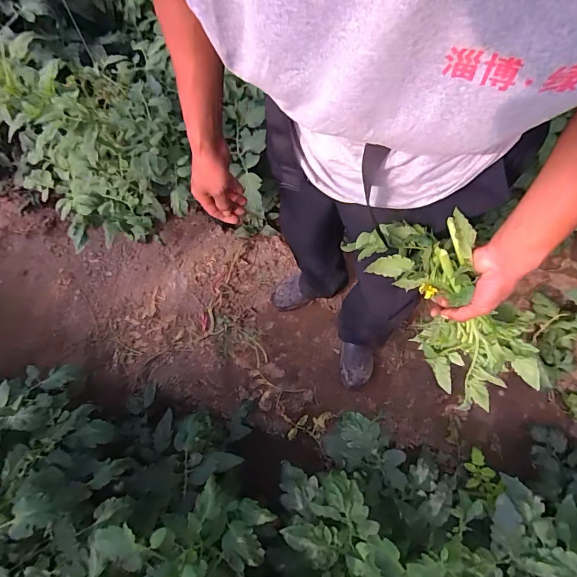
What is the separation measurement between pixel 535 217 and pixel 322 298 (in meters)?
0.947

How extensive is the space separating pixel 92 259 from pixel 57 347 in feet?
1.122

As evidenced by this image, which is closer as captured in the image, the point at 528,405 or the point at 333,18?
the point at 333,18

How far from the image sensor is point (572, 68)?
221mm

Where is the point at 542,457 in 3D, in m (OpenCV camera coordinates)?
(0.740, 0.491, 1.134)

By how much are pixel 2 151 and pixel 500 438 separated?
6.436 feet

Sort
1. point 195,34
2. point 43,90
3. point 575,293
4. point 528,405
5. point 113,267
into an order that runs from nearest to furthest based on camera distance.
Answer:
1. point 195,34
2. point 43,90
3. point 575,293
4. point 528,405
5. point 113,267

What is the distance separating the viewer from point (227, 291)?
1.390 m

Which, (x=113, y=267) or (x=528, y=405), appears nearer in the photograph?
(x=528, y=405)

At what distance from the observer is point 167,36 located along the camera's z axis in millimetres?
465

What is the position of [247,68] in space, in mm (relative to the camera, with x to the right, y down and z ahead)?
(-37, -199, 351)

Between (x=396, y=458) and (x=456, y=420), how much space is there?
48.7 centimetres

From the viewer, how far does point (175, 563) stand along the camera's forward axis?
2.010 ft

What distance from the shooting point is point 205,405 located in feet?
4.225

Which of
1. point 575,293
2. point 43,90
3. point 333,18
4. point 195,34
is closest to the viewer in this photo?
point 333,18

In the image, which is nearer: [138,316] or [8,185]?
[138,316]

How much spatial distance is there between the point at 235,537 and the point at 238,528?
0.64 inches

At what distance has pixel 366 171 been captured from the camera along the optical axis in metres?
0.460

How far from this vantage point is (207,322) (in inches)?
53.91

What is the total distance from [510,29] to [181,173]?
3.078 feet

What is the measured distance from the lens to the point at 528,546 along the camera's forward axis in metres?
0.807

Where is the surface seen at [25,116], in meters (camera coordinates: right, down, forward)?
(-0.454, -0.297, 0.673)

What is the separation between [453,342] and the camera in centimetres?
57.9
